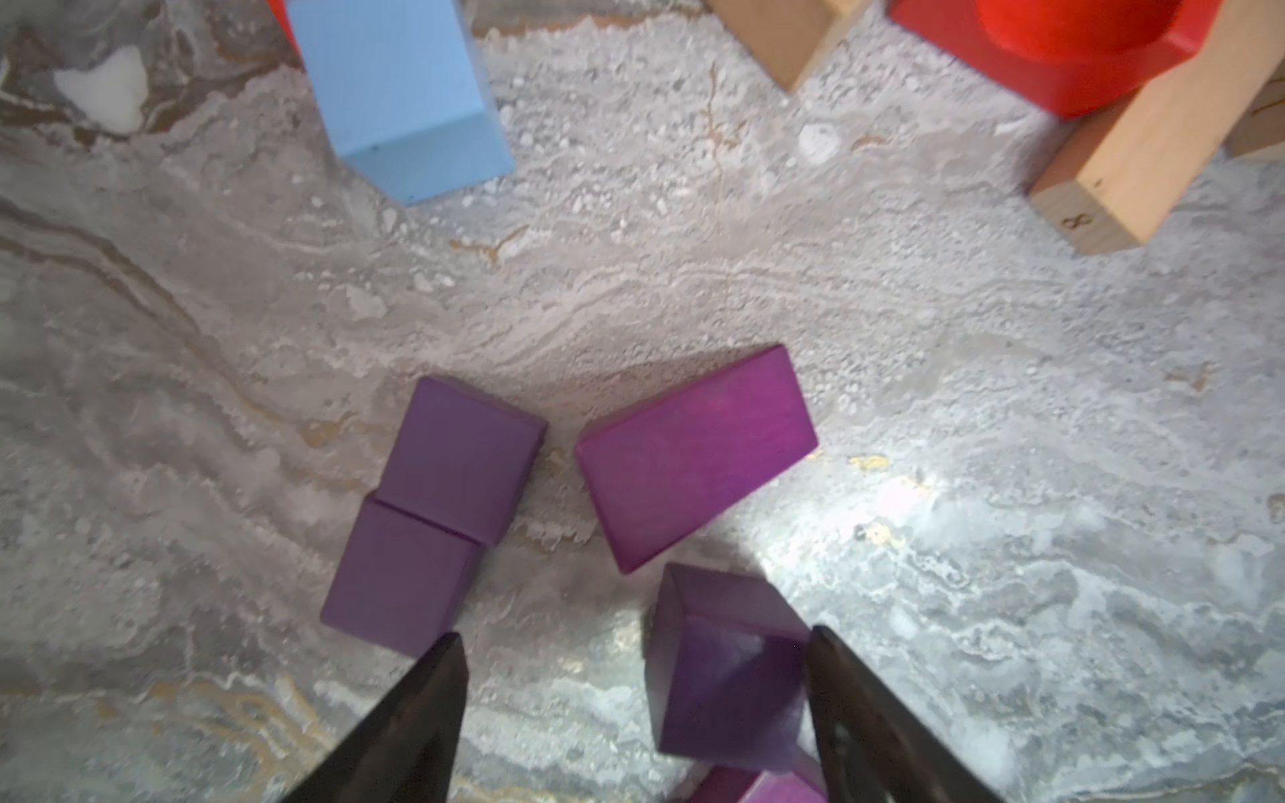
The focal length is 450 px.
To make the purple brick at (684, 453) bump the light-blue block at (390, 54) by a sideways shove, should the shove go rightward or leftward, as the camera sees it? -> leftward
Is the list [the purple brick at (684, 453), the light-blue block at (390, 54)] already sorted by image x from largest to smallest, with x growing rightward? -> yes
